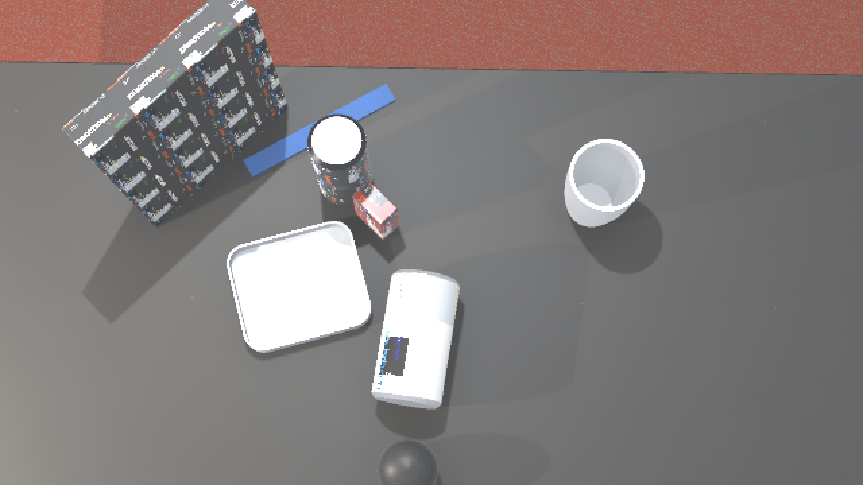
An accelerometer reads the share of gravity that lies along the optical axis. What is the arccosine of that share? Approx. 13 deg
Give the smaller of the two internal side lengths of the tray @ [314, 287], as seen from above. Approx. 103 millimeters
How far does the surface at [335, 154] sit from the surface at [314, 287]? Approx. 166 millimeters
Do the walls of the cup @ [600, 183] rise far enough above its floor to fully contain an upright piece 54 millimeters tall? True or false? True
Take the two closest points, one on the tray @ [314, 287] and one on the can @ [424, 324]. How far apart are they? Approx. 18 millimeters
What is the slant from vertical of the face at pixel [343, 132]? Approx. 90 deg
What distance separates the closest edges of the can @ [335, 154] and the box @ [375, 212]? Approx. 5 millimeters
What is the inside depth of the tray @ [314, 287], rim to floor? Approx. 15 millimeters
